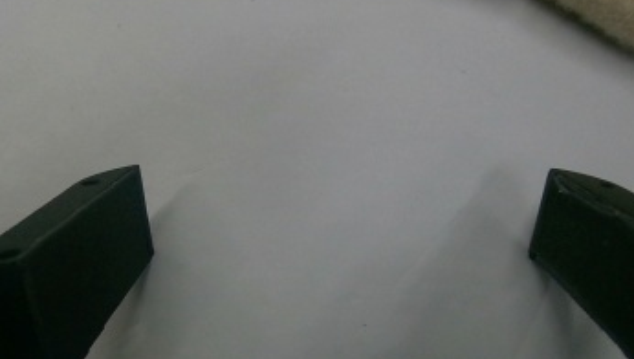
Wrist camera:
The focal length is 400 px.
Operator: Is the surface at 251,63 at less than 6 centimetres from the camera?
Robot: no
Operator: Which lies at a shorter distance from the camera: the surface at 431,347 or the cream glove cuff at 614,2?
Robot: the surface at 431,347
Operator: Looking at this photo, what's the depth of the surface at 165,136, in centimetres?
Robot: 11.1 centimetres
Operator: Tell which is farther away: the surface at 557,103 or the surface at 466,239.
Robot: the surface at 557,103
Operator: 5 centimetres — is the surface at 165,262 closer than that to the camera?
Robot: no
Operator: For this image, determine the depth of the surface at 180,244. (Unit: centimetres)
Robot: 9.7 centimetres
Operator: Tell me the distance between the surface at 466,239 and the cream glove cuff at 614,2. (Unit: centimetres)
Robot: 9.3 centimetres
